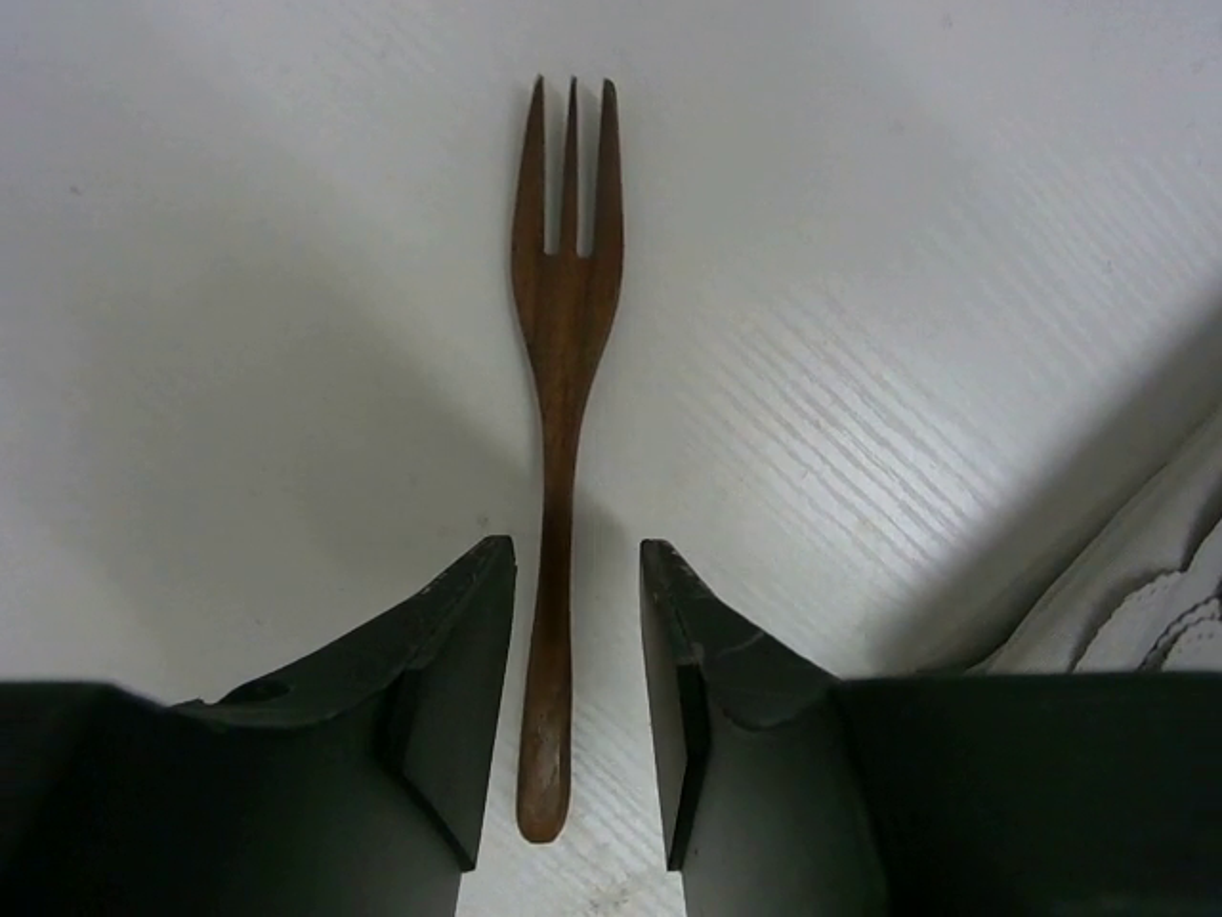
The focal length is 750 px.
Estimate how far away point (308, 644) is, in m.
0.166
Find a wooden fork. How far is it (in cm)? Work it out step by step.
Pixel: (558, 411)
Edge pixels: (567, 130), (567, 818)
Size in pixels = 818 − 130 = 688 px
Real size ≈ 14.9 cm
Depth = focal length × real size / size in pixels = 750 × 14.9 / 688 = 16.2 cm
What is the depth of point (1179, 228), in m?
0.161
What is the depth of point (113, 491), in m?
0.161
